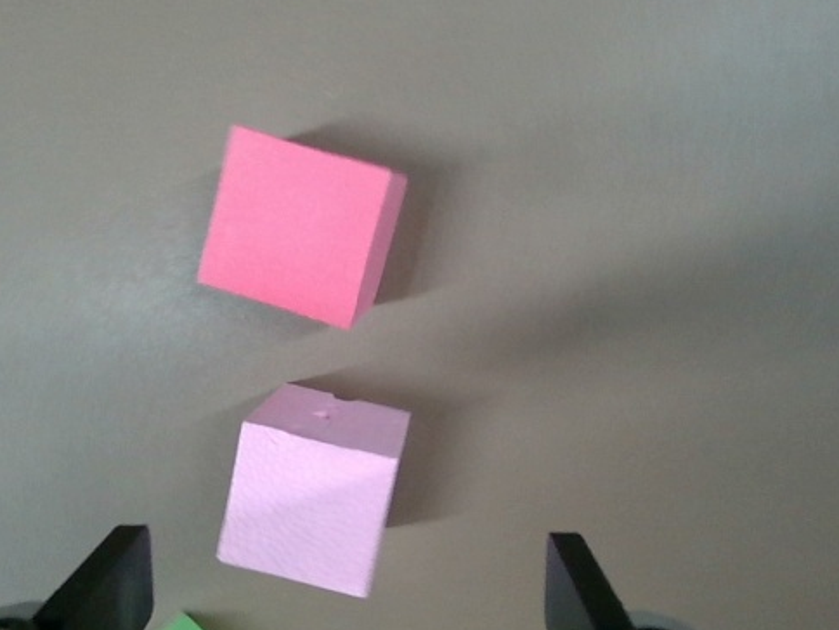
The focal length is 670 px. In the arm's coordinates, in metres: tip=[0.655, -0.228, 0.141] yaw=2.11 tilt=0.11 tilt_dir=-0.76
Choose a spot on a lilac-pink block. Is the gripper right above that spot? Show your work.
Lilac-pink block: at (314, 471)
Spot straight below the gripper: (391, 444)
Gap right in the picture ≈ -0.029 m
Gap up in the picture ≈ -0.007 m
Picture right, in the arm's axes = (cos(yaw), sin(yaw)) = (cos(2.11), sin(2.11)) = (-0.513, 0.858)
Picture up, in the arm's axes = (-sin(yaw), cos(yaw)) = (-0.858, -0.513)
Move = gap right × picture right + gap up × picture up = -0.029 × (-0.513, 0.858) + (-0.007) × (-0.858, -0.513) = (0.021, -0.021) m
Goal = tip + move = (0.655, -0.228) + (0.021, -0.021) = (0.676, -0.249) m
Length of the move = √(0.021² + (-0.021)²) = 0.030 m
Lined up (within 0.02 m)? 0.030 ≥ 0.02, so no
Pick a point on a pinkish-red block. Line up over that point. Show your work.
Pinkish-red block: at (304, 219)
Spot straight below the gripper: (391, 444)
Gap right in the picture ≈ -0.028 m
Gap up in the picture ≈ 0.087 m
Picture right, in the arm's axes = (cos(yaw), sin(yaw)) = (cos(2.11), sin(2.11)) = (-0.513, 0.858)
Picture up, in the arm's axes = (-sin(yaw), cos(yaw)) = (-0.858, -0.513)
Move = gap right × picture right + gap up × picture up = -0.028 × (-0.513, 0.858) + 0.087 × (-0.858, -0.513) = (-0.060, -0.069) m
Goal = tip + move = (0.655, -0.228) + (-0.060, -0.069) = (0.595, -0.297) m
Length of the move = √((-0.060)² + (-0.069)²) = 0.091 m
Already lined up (within 0.02 m)? 0.091 ≥ 0.02, so no
